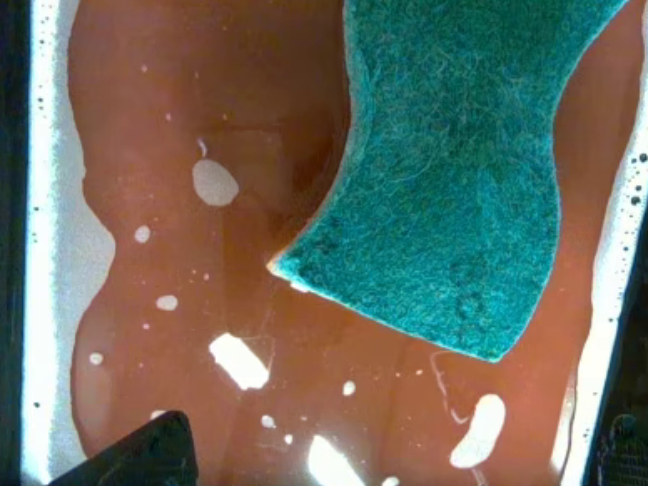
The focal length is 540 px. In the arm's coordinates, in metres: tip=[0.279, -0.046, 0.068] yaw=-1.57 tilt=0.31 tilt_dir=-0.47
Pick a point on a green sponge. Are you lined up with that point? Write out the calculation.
Green sponge: at (471, 149)
Spot straight below the gripper: (363, 322)
Gap right in the picture ≈ 0.024 m
Gap up in the picture ≈ 0.051 m
Picture right, in the arm's axes = (cos(yaw), sin(yaw)) = (cos(-1.57), sin(-1.57)) = (0.001, -1.000)
Picture up, in the arm's axes = (-sin(yaw), cos(yaw)) = (1.000, 0.001)
Move = gap right * picture right + gap up * picture up = 0.024 * (0.001, -1.000) + 0.051 * (1.000, 0.001) = (0.051, -0.024) m
Target = tip + move = (0.279, -0.046) + (0.051, -0.024) = (0.330, -0.070) m
Length of the move = sqrt(0.051^2 + (-0.024)^2) = 0.056 m
Lined up (within 0.02 m)? 0.056 >= 0.02, so no
